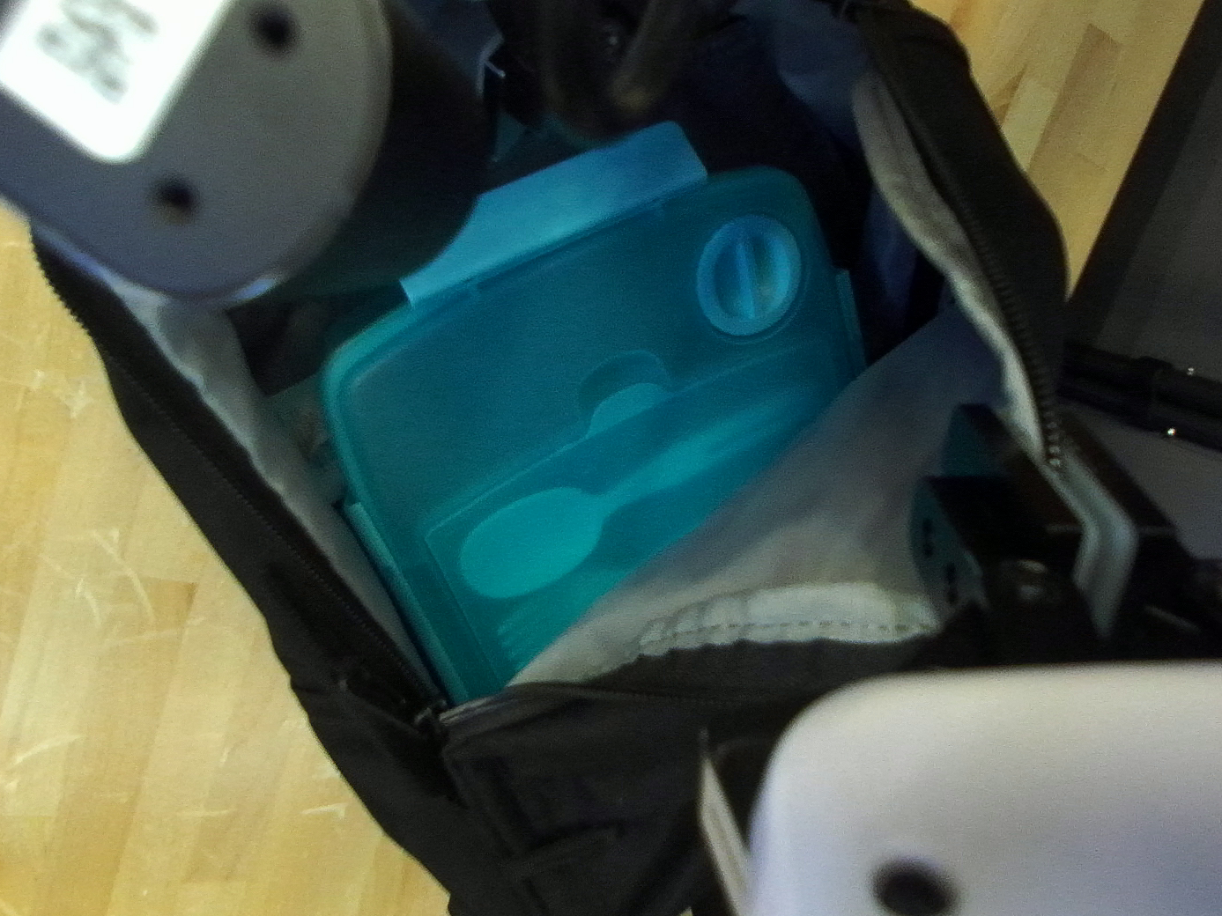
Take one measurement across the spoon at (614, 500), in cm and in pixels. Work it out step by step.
True size: about 12.9 cm
Opposite edges: (463, 576), (778, 419)
Size in pixels = sqrt((778 - 463)^2 + (576 - 419)^2) = 352 px
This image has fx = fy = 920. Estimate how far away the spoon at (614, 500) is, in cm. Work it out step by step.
Depth = focal length * true size / size in pixels = 920 * 12.9 / 352 = 33.7 cm
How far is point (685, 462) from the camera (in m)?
0.341
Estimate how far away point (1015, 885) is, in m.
0.063
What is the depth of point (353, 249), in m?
0.096
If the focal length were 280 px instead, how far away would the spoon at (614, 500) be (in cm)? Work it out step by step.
Depth = focal length * true size / size in pixels = 280 * 12.9 / 352 = 10.3 cm
